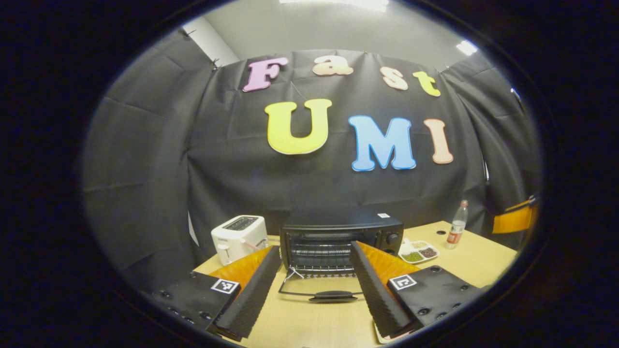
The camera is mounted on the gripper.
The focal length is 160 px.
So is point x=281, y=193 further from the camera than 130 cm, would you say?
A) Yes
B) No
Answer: B
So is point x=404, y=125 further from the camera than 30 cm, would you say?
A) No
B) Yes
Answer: B
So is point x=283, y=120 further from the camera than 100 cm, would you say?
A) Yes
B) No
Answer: B
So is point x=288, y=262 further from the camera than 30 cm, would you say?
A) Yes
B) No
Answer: A
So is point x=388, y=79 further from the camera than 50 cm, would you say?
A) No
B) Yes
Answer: B
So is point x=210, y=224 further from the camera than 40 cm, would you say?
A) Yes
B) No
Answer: A
